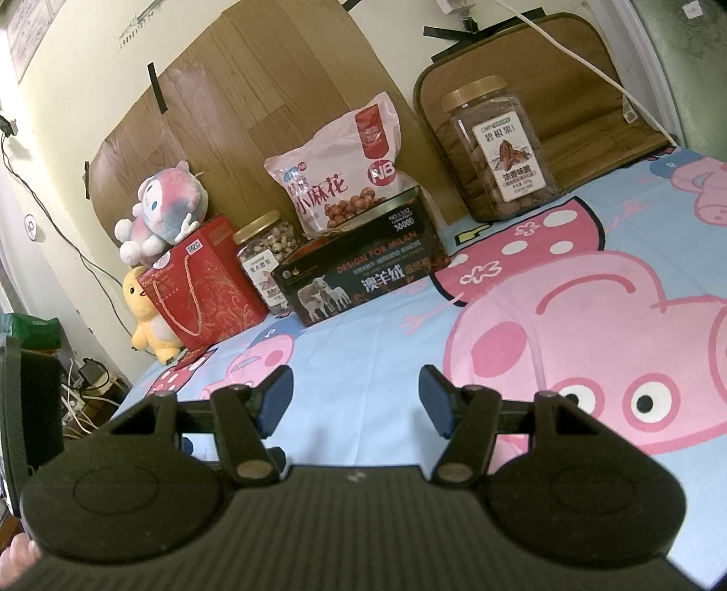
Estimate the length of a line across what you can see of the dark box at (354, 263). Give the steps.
Real size ≈ 19.5 cm
Edges: (286, 298), (433, 225)
Size in pixels = √((433 − 286)² + (298 − 225)²) = 164 px
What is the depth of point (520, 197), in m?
0.356
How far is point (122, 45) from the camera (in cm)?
47.3
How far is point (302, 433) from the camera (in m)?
0.245
